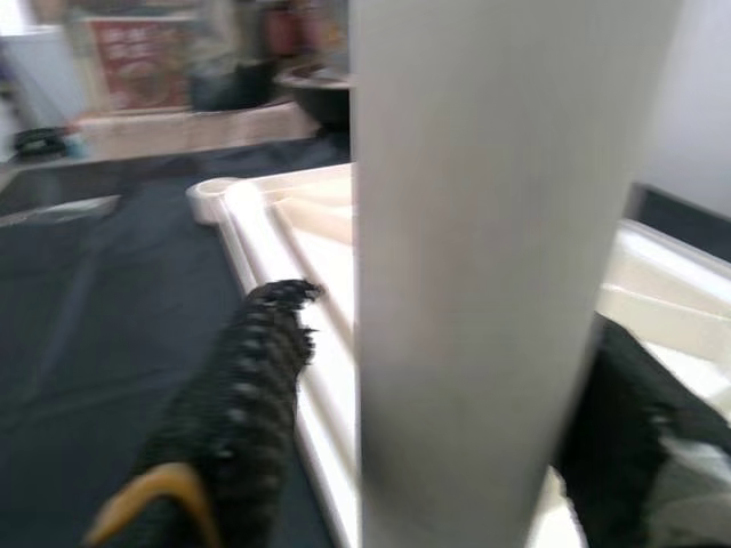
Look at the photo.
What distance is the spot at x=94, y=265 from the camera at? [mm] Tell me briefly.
The spot at x=94, y=265 is at a depth of 408 mm.
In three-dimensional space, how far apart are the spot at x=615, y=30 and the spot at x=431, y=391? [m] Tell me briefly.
The 3D distance between the spot at x=615, y=30 and the spot at x=431, y=391 comes to 0.049 m.
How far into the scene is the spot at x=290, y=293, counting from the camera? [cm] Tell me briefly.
Measured from the camera, the spot at x=290, y=293 is 9.0 cm away.
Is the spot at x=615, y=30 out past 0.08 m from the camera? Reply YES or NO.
NO
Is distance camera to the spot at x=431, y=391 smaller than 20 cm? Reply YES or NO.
YES
